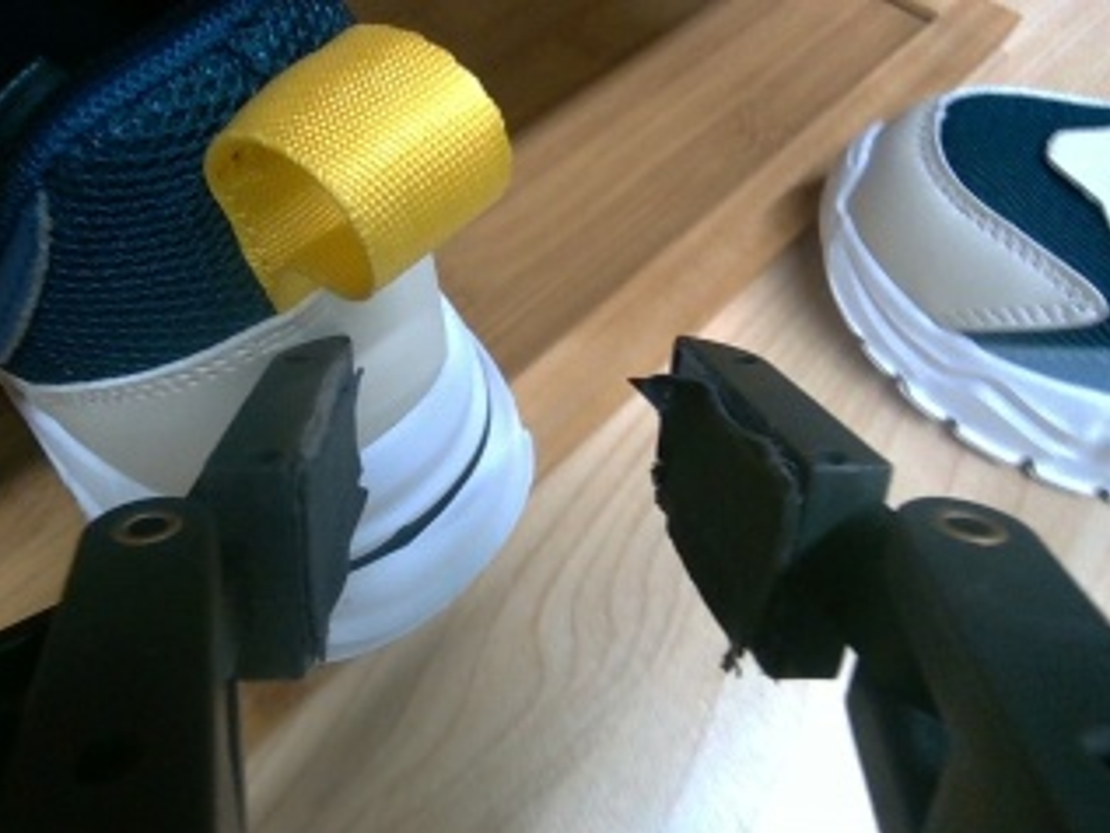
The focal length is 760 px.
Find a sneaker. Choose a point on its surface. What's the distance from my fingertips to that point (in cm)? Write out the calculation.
Where the fingertips would meet: at (492, 387), depth ≈ 10.8 cm
Sneaker: at (1013, 201), depth ≈ 16.3 cm
Ahead = object depth - fingertip depth = 16.3 - 10.8 = 5.5 cm
Right of the fingertips ≈ 11.5 cm
Down from the fingertips ≈ -4.3 cm
Total distance = sqrt(ahead^2 + right^2 + down^2) = sqrt(5.5^2 + 11.5^2 + (-4.3)^2) = 13.5 cm
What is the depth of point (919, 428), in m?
0.185
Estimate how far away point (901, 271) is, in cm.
17.7
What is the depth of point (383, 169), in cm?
9.3
